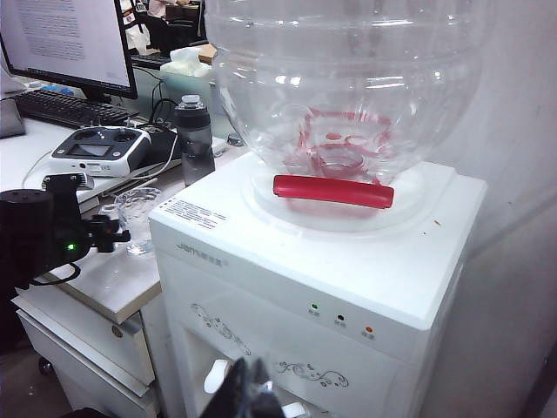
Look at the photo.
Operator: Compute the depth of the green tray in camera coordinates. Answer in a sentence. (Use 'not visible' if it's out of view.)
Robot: not visible
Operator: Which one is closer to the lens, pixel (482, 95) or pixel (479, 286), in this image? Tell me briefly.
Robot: Looks like pixel (482, 95).
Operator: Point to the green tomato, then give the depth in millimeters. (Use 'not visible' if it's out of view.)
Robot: not visible
